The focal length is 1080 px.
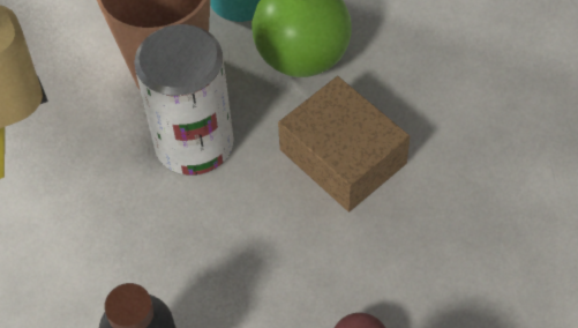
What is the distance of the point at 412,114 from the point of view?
2.982 feet

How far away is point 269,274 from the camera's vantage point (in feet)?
2.740

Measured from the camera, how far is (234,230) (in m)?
0.856

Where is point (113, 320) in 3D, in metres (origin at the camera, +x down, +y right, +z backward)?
(0.099, -0.111, -0.685)

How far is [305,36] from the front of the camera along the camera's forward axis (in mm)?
872

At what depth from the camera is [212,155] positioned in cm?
86.3

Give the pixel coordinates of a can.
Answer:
[186, 98]

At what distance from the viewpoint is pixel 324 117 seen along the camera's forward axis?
85.8 cm

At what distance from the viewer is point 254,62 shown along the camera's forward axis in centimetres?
94.2

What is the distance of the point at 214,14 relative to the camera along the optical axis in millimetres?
972

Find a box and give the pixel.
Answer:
(343, 142)

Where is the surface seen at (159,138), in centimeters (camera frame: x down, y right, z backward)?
(-2.0, -10.1, -84.5)
